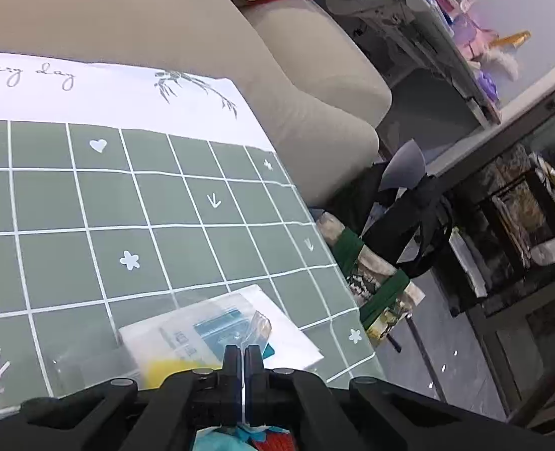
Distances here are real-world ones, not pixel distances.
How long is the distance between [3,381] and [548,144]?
2.388 m

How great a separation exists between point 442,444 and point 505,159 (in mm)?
1996

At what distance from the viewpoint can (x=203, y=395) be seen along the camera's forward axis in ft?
0.297

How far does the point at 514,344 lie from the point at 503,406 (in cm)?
34.5

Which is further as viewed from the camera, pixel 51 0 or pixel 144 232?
pixel 51 0

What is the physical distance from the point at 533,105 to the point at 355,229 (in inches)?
55.88

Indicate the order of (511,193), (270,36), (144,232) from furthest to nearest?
(511,193) > (270,36) > (144,232)

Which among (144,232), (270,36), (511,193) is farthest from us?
(511,193)

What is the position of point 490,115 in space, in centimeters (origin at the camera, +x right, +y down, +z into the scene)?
(94.1, -50.5, 142.0)

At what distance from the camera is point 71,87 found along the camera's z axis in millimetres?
261

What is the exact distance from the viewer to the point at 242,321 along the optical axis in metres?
0.202

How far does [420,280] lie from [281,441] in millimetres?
1472

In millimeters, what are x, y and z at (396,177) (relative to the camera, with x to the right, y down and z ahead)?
(260, -107, 794)

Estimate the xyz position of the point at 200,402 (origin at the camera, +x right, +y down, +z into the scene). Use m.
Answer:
(-0.019, 0.045, 0.087)

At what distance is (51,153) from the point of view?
0.217m

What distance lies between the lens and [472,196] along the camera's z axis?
1756 millimetres

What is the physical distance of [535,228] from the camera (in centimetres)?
142.3

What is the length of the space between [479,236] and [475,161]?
38.1cm

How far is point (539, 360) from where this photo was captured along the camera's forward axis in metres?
1.726

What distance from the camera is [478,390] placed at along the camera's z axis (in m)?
1.453

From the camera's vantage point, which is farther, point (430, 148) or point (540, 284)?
point (430, 148)

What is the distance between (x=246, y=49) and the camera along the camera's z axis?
0.572 metres

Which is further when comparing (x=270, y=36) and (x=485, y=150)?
(x=485, y=150)
